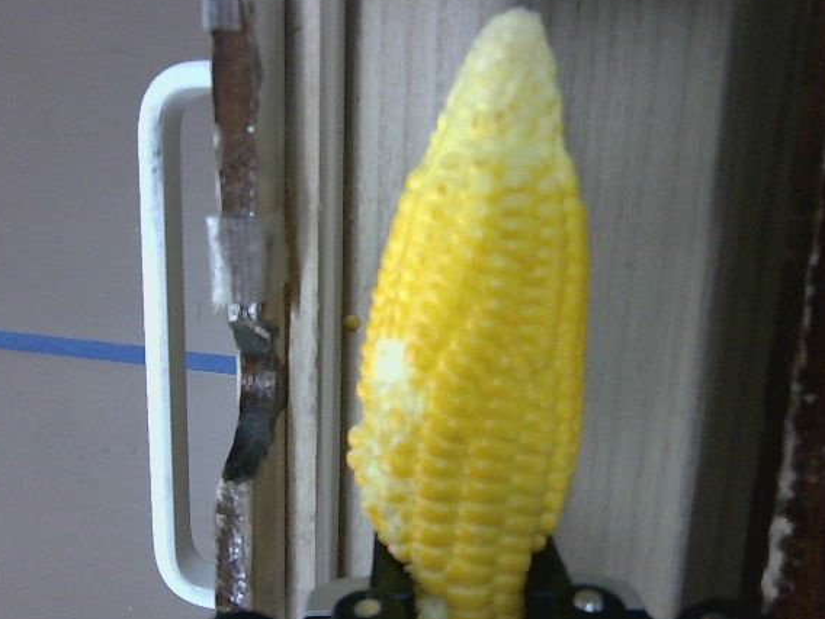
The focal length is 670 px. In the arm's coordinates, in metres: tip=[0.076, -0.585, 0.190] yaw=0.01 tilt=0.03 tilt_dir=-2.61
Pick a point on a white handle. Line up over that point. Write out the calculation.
White handle: at (179, 85)
Spot straight below the gripper: (457, 547)
Error right in the image ~ -0.073 m
Error up in the image ~ 0.116 m
Image right, in the arm's axes = (cos(yaw), sin(yaw)) = (cos(0.01), sin(0.01)) = (1.000, 0.010)
Image up, in the arm's axes = (-sin(yaw), cos(yaw)) = (-0.010, 1.000)
Move = error right * image right + error up * image up = -0.073 * (1.000, 0.010) + 0.116 * (-0.010, 1.000) = (-0.074, 0.115) m
Target = tip + move = (0.076, -0.585) + (-0.074, 0.115) = (0.002, -0.470) m
Distance to move = sqrt((-0.074)**2 + 0.115**2) = 0.137 m
Already lined up (within 0.02 m)? 0.137 >= 0.02, so no
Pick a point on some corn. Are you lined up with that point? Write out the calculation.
Corn: at (464, 442)
Spot straight below the gripper: (457, 547)
Error right in the image ~ 0.000 m
Error up in the image ~ 0.037 m
Image right, in the arm's axes = (cos(yaw), sin(yaw)) = (cos(0.01), sin(0.01)) = (1.000, 0.010)
Image up, in the arm's axes = (-sin(yaw), cos(yaw)) = (-0.010, 1.000)
Move = error right * image right + error up * image up = 0.000 * (1.000, 0.010) + 0.037 * (-0.010, 1.000) = (0.000, 0.037) m
Target = tip + move = (0.076, -0.585) + (0.000, 0.037) = (0.076, -0.548) m
Distance to move = sqrt(0.000**2 + 0.037**2) = 0.037 m
Lined up (within 0.02 m)? 0.037 >= 0.02, so no
